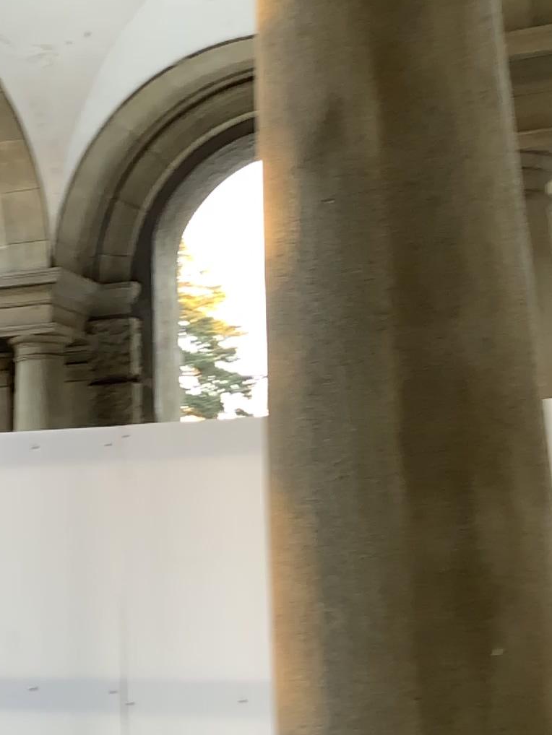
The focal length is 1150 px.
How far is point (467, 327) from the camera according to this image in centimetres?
154

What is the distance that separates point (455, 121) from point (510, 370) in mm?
348

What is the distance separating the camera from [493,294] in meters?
1.57

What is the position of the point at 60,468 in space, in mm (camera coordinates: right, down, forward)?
(-888, 416, 4748)

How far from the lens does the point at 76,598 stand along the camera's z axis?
467 centimetres

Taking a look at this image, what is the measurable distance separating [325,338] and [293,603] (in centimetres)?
36

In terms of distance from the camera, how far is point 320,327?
1.57m

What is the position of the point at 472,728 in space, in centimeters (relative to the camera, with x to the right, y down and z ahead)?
(23, 43, 146)

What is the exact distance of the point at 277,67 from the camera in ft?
5.42

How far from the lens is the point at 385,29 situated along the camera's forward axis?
158 cm

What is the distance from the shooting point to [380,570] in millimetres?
1494

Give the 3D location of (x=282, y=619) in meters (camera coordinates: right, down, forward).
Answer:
(0.01, 0.34, 1.59)

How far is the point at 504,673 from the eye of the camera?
148cm

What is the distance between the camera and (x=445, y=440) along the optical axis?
151 centimetres
